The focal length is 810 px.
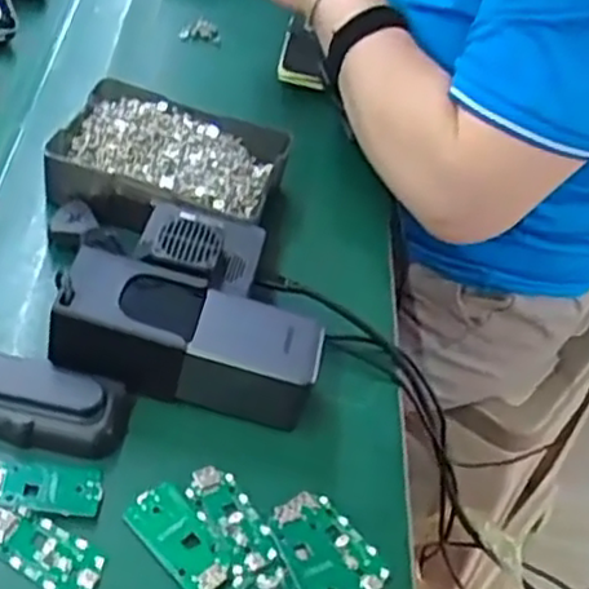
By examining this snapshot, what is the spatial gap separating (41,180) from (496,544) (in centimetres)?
40.8

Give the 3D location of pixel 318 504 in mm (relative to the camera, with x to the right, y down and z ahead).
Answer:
(13, 118, 457)

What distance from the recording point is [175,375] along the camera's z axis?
0.485 m

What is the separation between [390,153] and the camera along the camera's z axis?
608 mm

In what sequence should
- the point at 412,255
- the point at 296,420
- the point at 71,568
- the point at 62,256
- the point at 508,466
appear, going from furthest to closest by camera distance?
the point at 508,466, the point at 412,255, the point at 62,256, the point at 296,420, the point at 71,568

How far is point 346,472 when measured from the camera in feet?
1.614

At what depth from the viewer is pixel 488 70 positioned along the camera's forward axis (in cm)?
56.8

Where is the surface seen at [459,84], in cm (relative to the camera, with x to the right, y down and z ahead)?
(11.1, -14.4, 59.1)

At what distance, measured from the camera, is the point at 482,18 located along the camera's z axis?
1.913ft

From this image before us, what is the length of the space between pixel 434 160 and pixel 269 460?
244 millimetres

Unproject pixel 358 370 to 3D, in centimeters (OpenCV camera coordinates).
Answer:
(4.0, 5.0, 53.9)

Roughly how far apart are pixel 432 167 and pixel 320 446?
21.8cm

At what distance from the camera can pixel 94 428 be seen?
0.445 metres

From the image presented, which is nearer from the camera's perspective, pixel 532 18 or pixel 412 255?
pixel 532 18

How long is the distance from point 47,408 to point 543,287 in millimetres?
483

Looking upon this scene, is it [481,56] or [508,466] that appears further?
[508,466]

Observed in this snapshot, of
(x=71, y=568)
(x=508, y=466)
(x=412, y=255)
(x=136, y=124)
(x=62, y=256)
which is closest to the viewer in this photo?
(x=71, y=568)

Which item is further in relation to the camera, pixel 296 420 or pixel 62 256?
pixel 62 256

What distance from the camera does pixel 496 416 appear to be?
0.865 metres

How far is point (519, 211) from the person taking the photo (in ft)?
1.977

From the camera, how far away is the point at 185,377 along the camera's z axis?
48.8 centimetres

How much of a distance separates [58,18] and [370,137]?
0.412 m

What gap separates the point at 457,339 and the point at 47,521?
46.1 centimetres
